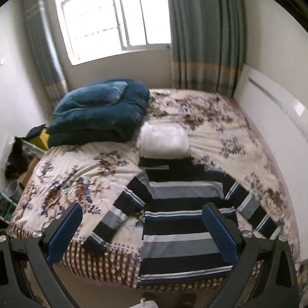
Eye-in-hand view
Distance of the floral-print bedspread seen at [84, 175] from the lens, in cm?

That's 81.1 centimeters.

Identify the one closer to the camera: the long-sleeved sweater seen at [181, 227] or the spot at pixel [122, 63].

Closer: the long-sleeved sweater seen at [181, 227]

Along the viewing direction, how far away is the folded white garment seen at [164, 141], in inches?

Depth: 30.7 inches.

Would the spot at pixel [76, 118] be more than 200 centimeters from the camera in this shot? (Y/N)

N

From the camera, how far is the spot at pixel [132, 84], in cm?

127.3 centimeters, roughly.

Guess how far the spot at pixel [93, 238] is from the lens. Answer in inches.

Somewhere near 20.9 inches.

